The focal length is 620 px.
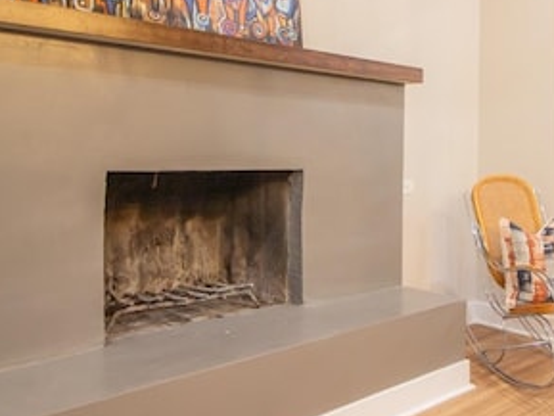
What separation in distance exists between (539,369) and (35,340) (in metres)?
2.39

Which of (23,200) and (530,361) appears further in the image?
(530,361)

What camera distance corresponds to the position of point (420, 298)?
9.50 ft

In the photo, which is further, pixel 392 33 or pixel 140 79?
pixel 392 33

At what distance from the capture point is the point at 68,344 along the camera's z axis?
89.8 inches

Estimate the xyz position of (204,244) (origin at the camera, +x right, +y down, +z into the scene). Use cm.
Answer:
(-33, 18, 318)

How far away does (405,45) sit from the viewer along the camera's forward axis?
3614mm

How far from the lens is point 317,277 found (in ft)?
9.49

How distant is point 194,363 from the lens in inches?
84.5

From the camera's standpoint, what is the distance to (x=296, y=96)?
9.07 feet

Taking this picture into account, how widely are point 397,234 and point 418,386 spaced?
80cm

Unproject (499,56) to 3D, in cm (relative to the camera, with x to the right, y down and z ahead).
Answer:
(148, -102, 389)

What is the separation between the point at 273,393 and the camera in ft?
7.33

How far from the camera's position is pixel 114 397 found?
1.92 metres

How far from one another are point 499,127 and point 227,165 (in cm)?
216

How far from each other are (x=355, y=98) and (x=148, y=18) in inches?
38.0

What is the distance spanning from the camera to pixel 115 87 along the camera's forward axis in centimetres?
231

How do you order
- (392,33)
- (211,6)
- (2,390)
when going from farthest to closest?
1. (392,33)
2. (211,6)
3. (2,390)

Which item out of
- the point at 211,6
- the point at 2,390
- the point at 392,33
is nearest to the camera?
the point at 2,390

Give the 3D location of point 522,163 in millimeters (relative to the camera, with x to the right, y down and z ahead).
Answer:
(1593, -288, 3779)

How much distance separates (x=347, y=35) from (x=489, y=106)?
123 centimetres

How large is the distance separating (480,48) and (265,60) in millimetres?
2071

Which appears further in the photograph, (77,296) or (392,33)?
(392,33)
